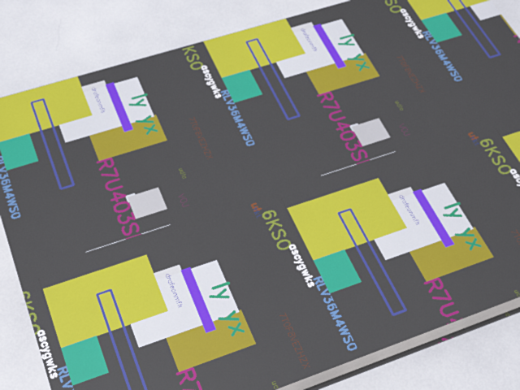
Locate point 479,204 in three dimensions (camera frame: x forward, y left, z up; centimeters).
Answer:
(31.3, -7.6, -0.3)

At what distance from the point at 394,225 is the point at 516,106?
73 mm

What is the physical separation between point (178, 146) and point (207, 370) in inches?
3.42

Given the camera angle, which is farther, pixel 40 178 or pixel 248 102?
pixel 248 102

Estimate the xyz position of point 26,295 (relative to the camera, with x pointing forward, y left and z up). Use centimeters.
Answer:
(28.9, 7.5, -3.2)

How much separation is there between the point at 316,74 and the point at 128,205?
0.090 meters

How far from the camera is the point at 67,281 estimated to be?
0.959 ft

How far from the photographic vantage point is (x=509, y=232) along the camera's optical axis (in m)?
0.307

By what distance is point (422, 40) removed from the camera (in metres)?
0.356

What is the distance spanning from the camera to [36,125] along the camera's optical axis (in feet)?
1.076

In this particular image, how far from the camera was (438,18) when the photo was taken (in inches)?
14.29

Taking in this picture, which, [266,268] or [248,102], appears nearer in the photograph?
[266,268]

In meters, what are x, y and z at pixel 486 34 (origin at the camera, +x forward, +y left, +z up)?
(0.359, -0.090, 0.064)

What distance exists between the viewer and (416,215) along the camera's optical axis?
1.016ft

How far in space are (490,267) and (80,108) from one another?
15.7 centimetres

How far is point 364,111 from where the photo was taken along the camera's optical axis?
0.335 m

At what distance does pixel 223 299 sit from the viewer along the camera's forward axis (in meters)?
0.290

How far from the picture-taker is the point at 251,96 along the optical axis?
1.109 feet

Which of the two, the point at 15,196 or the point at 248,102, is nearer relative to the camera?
the point at 15,196

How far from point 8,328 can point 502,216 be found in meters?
0.172

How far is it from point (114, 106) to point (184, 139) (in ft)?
0.100
